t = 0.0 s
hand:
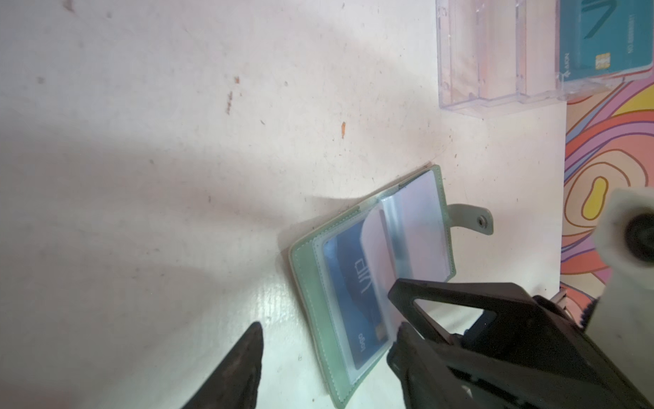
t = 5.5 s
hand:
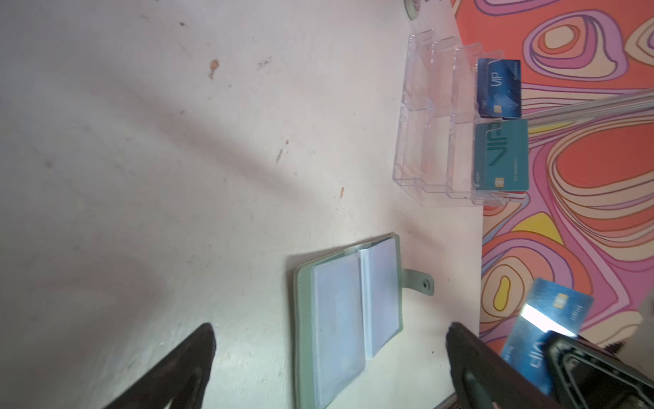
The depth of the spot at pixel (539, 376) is 19 centimeters.
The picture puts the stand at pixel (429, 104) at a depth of 30 centimeters.
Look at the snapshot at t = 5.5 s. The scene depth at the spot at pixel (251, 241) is 14 centimeters.
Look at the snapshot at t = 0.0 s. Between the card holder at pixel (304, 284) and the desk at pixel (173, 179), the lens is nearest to the desk.
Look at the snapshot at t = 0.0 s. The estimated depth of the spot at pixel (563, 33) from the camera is 20 centimeters.
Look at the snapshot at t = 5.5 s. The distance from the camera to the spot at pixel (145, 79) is 11 centimeters.
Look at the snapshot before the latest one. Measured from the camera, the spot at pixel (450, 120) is 23 centimeters away.
